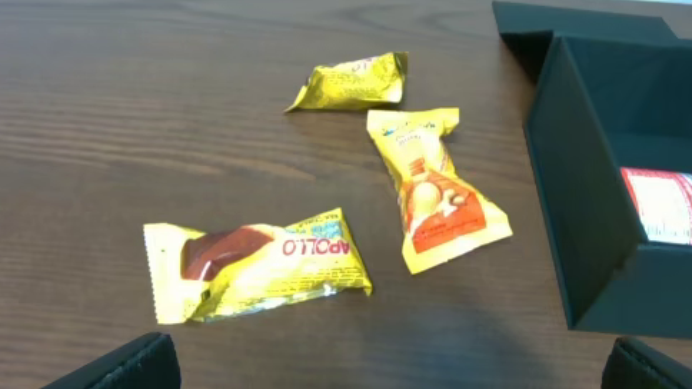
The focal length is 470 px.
What distance separates the surface at <416, 130> from the camera? Measure in cm.

30.8 centimetres

please estimate depth for the surface at <496, 47>
Measure in cm.

45.3 centimetres

What's the z-distance of the surface at <615, 316> from the camera? Measure in cm.

22.8 centimetres

Where along the depth axis is the surface at <463, 359>, counting from the camera? Measure in cm.

23.0 centimetres

How far is the surface at <198, 328> from where the picture was taken? Measure in cm.

24.5 centimetres

distance from the surface at <79, 57> to the surface at <463, 359>? Measure in cm.

40.9 centimetres

